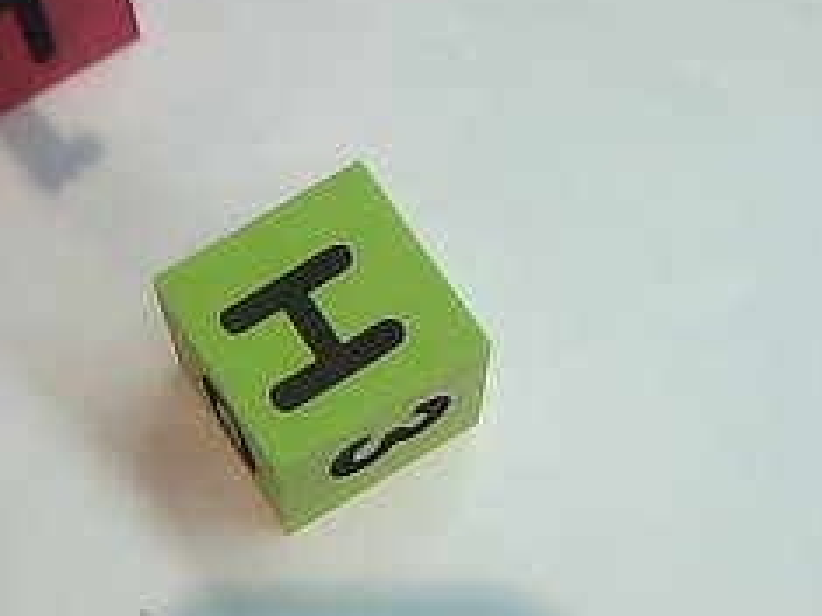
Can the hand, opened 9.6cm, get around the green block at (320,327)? yes
